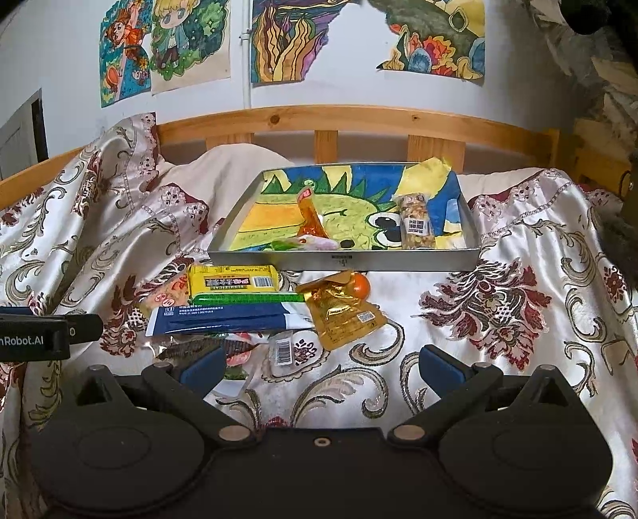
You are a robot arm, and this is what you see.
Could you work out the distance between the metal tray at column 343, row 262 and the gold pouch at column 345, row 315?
About 9 cm, straight-line.

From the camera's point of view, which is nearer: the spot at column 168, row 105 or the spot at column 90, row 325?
I'd say the spot at column 90, row 325.

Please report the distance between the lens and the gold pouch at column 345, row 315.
I'd estimate 28 cm.

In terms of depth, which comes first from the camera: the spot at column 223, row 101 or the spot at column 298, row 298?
It looks like the spot at column 298, row 298 is nearer.

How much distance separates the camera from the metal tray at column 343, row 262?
36 cm or so.

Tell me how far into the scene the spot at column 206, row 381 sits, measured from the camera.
Maybe 10 cm.

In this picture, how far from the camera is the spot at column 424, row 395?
Roughly 19 cm.

